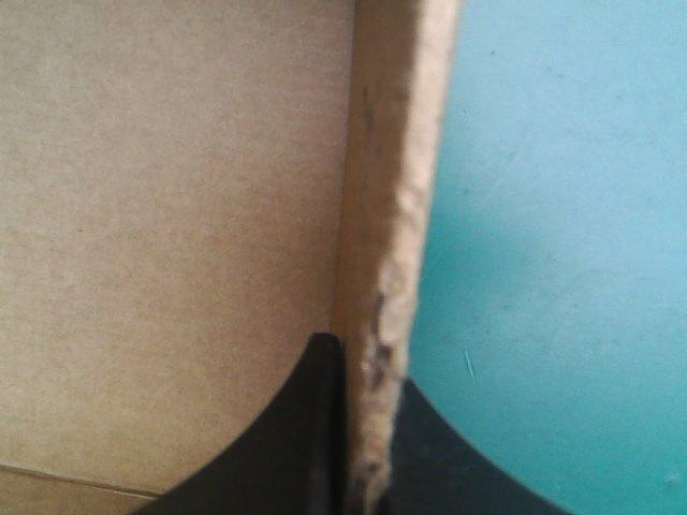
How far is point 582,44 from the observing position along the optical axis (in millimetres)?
145

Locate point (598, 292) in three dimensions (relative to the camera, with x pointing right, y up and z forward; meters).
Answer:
(0.076, -0.018, 0.159)

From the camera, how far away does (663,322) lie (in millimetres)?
159

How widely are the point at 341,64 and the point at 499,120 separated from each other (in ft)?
0.155

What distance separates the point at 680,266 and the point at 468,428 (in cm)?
8.0

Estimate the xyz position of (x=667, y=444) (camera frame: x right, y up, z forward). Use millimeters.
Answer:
(102, -67, 168)

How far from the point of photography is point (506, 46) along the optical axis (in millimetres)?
147

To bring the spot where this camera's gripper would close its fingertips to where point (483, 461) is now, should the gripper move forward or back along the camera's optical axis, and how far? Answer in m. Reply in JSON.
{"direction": "back", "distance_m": 0.050}

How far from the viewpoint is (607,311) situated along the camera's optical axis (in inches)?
6.31

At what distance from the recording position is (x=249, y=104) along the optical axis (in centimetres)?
15.1

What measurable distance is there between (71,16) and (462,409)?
0.542 ft

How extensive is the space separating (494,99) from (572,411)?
0.100 metres

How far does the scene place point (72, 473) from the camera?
0.597ft

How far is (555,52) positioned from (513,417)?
111 millimetres

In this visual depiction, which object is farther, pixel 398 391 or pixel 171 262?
pixel 171 262

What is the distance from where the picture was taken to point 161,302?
0.166 metres

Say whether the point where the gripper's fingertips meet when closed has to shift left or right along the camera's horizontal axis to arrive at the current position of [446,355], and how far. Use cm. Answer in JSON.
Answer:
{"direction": "right", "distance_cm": 3.1}

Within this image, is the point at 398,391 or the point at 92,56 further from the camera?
the point at 92,56

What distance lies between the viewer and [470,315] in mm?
164

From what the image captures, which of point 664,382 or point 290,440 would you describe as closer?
point 290,440

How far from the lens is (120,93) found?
0.153 m

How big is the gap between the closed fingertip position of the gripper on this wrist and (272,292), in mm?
49

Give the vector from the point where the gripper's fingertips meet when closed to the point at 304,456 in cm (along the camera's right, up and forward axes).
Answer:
(-0.6, 0.2, -5.0)

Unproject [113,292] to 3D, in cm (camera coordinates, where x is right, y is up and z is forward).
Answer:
(-7.1, -1.9, 16.6)

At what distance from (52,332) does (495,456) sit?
0.148 metres
